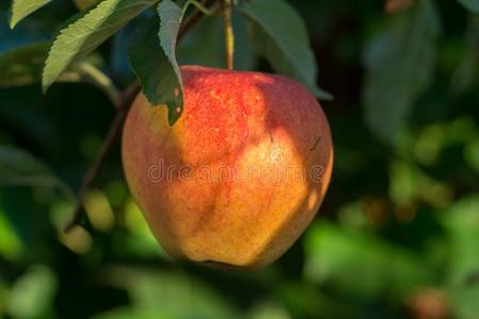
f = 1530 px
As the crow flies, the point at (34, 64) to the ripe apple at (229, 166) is 16.4 centimetres.
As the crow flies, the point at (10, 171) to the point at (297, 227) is 24.7 centimetres.
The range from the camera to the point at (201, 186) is 57.5 centimetres.
